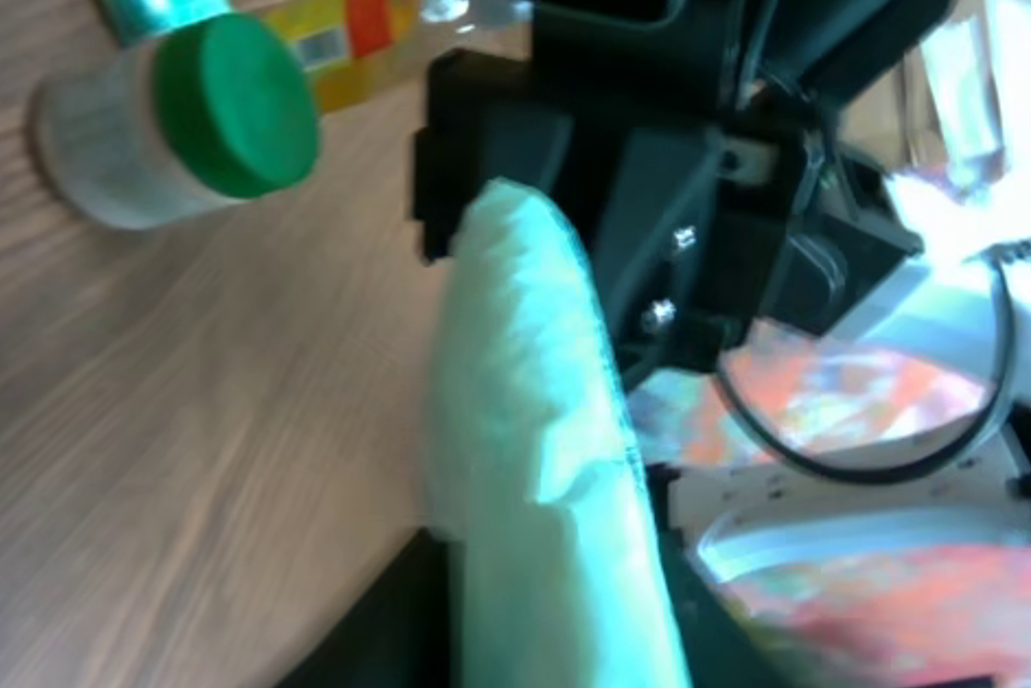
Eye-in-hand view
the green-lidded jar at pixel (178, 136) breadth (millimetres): 62
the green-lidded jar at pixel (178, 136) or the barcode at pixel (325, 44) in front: green-lidded jar
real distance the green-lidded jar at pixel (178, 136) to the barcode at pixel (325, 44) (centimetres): 12.2
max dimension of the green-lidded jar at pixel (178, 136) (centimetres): 10.2
